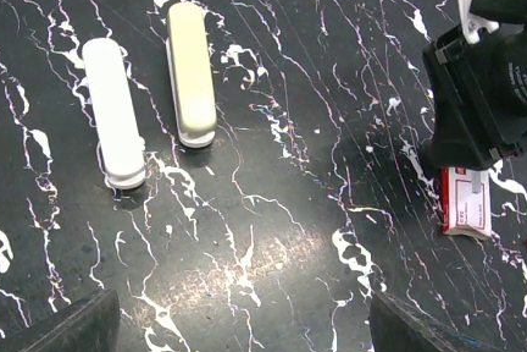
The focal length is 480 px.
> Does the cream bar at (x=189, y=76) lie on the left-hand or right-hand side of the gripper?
left
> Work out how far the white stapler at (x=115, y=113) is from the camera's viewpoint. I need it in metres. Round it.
0.34
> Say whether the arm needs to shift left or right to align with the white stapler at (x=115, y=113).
left
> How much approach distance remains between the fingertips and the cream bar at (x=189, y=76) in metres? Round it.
0.25
